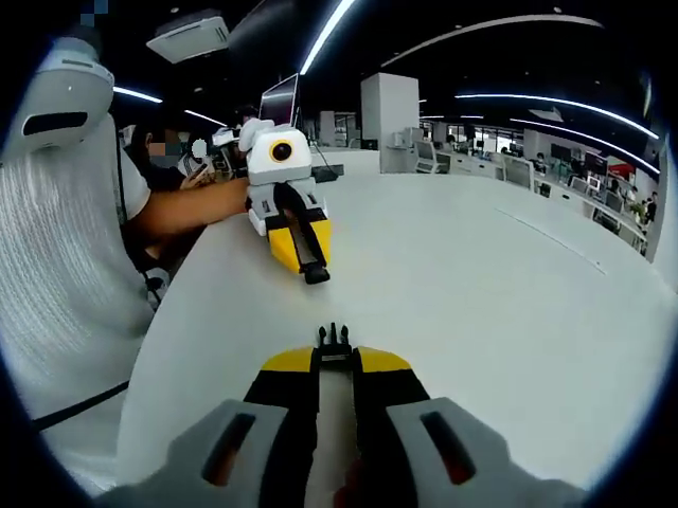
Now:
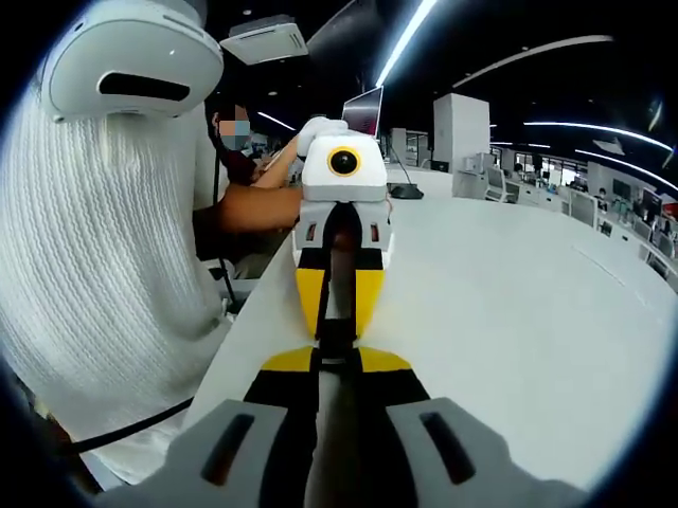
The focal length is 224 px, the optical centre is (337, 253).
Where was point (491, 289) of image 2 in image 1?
[387, 259]
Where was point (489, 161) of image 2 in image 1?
[419, 135]
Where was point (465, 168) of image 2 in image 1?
[394, 144]
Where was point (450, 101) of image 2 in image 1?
[378, 80]
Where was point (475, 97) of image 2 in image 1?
[403, 75]
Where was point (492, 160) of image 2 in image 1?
[421, 133]
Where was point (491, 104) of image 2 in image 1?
[420, 80]
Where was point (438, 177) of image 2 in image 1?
[364, 155]
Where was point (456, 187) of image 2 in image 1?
[384, 163]
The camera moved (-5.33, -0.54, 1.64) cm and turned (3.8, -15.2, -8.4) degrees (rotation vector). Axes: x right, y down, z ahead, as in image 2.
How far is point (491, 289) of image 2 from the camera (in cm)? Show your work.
Same point in image 1: (387, 259)
Lens distortion: too large to triangulate
Estimated depth ~ 19.5 cm
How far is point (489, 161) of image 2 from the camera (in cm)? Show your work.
Same point in image 1: (419, 135)
Lens distortion: too large to triangulate
Estimated depth ~ 309.4 cm
